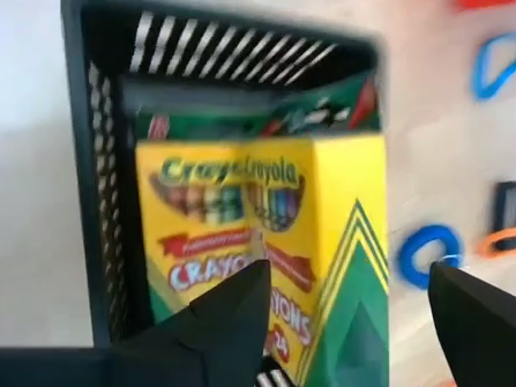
- measured fingertip distance to the black basket seen at column 166, row 44: 11.6 cm.
